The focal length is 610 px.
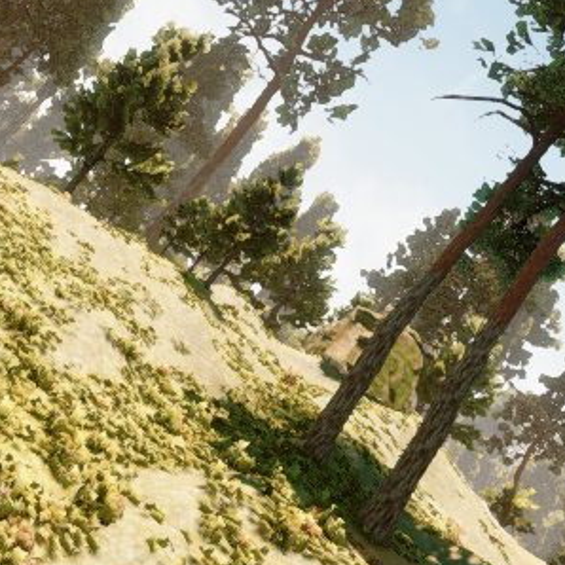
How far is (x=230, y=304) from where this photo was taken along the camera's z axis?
90.8 ft

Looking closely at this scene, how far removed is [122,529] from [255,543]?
2470 mm

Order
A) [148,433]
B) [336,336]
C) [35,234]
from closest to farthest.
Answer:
[148,433] → [35,234] → [336,336]

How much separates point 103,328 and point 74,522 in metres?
6.07

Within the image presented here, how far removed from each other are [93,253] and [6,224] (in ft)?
11.7

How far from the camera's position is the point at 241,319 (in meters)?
27.0

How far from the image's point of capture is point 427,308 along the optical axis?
5157 cm

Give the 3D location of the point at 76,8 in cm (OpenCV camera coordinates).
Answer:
(-1785, -2392, 4804)

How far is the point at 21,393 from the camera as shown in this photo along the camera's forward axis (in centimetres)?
1018

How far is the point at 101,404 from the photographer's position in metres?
11.9

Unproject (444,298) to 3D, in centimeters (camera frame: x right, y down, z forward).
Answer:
(1350, 93, 5708)

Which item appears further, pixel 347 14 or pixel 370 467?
pixel 347 14

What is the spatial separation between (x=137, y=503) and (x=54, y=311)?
558cm

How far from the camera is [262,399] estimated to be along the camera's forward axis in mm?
19044

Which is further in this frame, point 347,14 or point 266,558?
point 347,14

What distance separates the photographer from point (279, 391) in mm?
20636

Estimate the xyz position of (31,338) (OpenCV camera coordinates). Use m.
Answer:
(-5.03, 1.12, 11.71)

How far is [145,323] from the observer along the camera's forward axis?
56.0ft

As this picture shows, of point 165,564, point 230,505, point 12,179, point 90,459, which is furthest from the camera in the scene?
point 12,179

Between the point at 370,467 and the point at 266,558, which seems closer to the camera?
the point at 266,558

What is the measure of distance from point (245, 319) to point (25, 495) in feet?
61.2

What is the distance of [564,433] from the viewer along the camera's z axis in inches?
2798

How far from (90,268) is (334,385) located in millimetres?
14127
